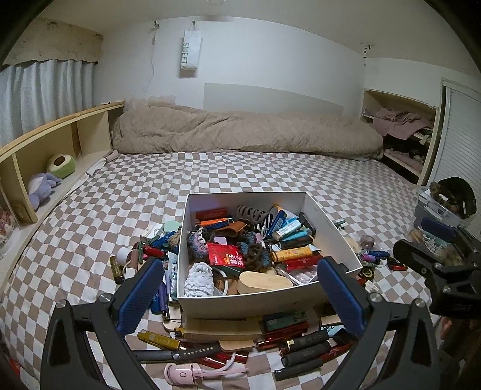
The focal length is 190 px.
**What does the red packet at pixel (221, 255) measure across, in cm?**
My estimate is 6.3 centimetres.

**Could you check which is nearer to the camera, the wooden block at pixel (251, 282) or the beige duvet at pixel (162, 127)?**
Should be the wooden block.

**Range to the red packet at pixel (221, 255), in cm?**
That's 32.3 centimetres.

